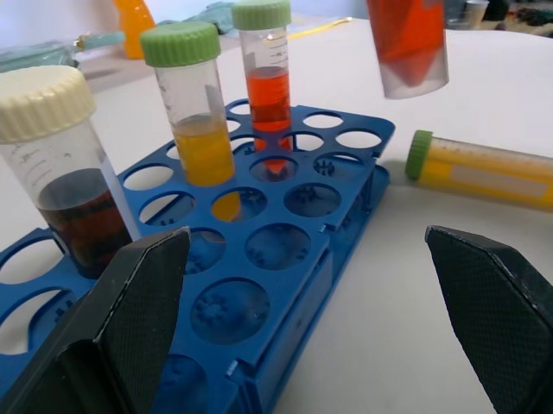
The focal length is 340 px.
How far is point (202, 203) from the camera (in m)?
0.175
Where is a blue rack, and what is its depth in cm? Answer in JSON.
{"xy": [263, 271], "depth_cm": 13.5}
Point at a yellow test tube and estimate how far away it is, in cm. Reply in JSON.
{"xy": [442, 164], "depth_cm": 23.2}
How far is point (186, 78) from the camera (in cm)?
15.1
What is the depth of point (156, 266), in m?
0.077
